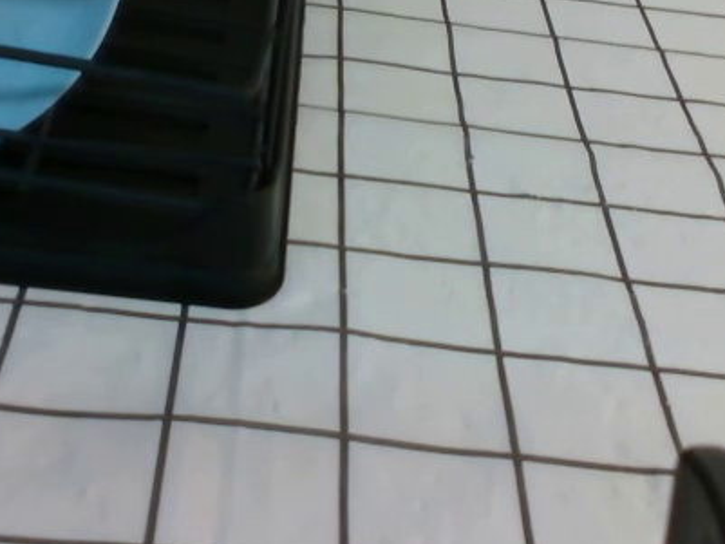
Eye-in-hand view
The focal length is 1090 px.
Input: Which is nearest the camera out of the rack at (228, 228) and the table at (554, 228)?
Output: rack
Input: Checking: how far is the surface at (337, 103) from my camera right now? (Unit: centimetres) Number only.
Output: 46.2
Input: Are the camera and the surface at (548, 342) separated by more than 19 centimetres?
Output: yes
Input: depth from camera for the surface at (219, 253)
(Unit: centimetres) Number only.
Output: 36.2
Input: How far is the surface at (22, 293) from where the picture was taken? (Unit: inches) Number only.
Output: 13.9
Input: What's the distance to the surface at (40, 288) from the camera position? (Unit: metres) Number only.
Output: 0.357
